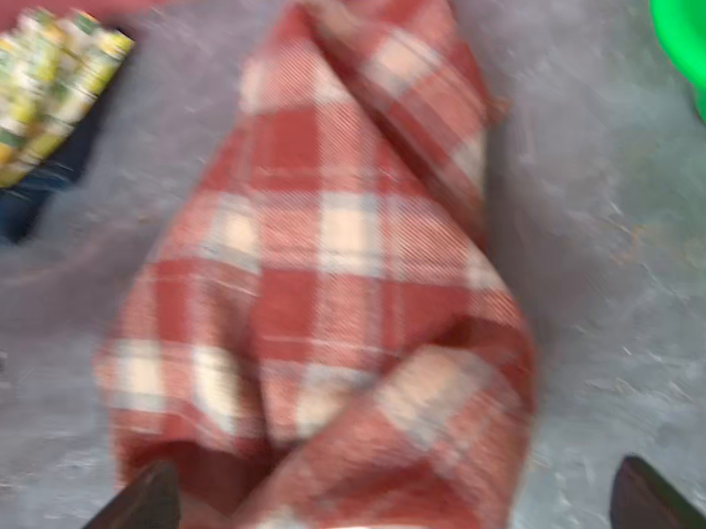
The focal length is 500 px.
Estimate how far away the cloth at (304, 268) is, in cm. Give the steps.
True span ≈ 28.7 cm
Edge pixels: (277, 23), (333, 528)
Span in the image = √((333 − 277)² + (528 − 23)²) = 508 px
Depth = focal length × true span / span in the image = 500 × 28.7 / 508 = 28.2 cm
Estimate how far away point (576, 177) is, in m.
0.319
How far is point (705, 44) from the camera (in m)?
0.223
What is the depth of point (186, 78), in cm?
49.4
